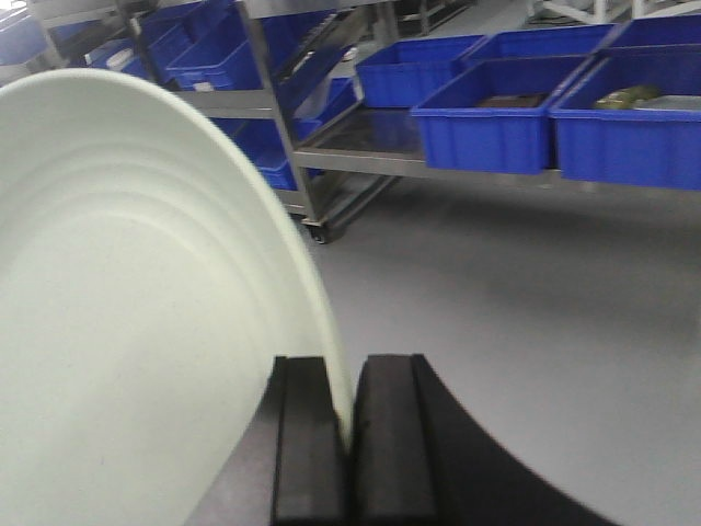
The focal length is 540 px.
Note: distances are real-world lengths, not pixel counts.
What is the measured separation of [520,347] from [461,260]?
0.437 m

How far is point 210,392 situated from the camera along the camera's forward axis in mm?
163

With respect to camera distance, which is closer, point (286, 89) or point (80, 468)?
point (80, 468)

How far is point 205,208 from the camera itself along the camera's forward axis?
6.27 inches

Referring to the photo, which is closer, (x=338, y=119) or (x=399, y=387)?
(x=399, y=387)

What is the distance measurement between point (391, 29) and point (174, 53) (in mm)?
881

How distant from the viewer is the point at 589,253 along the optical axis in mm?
1656

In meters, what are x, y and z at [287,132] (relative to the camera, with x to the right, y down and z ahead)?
(-0.216, -0.384, 1.872)

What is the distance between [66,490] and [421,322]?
4.727ft

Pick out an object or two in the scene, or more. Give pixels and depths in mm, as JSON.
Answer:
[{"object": "green plate", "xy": [133, 308], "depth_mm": 175}]

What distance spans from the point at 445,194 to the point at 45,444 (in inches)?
81.35

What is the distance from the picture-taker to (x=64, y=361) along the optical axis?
181 millimetres

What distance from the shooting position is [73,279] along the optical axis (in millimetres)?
182

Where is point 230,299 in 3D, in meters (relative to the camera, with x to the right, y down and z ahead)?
(-0.035, 0.017, 0.160)

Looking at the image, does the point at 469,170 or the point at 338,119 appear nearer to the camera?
the point at 469,170

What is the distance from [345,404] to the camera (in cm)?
10.4

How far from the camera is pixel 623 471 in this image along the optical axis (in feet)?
3.530

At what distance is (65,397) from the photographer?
0.179 metres
